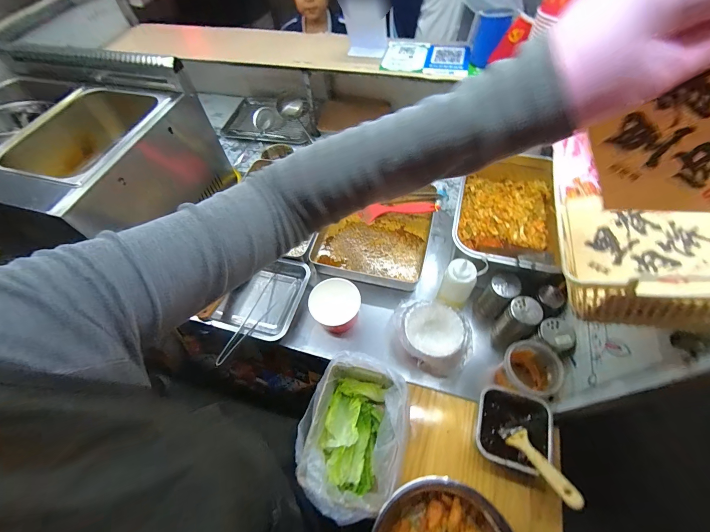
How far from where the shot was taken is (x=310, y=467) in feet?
1.88

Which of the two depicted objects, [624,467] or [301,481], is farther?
[624,467]

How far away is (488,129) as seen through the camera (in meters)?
0.20

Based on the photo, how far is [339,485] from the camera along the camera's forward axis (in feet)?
1.99

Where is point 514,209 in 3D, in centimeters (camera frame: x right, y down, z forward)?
(42.1, -15.0, 81.7)

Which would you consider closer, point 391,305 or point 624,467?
point 391,305

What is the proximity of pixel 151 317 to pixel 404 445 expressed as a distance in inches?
20.63

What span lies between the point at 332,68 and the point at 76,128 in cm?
71.8

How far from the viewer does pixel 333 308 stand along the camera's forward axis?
69.5 cm

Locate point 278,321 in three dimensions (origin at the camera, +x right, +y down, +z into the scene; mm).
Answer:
(-188, 138, 763)

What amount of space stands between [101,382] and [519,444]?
23.97 inches

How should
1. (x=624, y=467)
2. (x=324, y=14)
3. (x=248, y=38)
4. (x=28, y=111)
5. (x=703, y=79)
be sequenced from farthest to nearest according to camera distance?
(x=624, y=467) → (x=324, y=14) → (x=248, y=38) → (x=28, y=111) → (x=703, y=79)

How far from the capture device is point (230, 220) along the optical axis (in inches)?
10.36

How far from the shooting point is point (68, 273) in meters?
0.19

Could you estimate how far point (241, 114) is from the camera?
1264mm

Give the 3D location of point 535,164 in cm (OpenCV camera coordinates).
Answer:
(48.3, -27.3, 82.8)

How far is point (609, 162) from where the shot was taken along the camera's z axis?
25.0 cm

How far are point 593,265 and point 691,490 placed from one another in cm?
182.3

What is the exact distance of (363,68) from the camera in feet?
2.98

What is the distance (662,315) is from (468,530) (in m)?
0.45

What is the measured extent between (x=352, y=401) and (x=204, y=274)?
21.05 inches

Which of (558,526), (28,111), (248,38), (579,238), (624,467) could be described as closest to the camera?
(579,238)
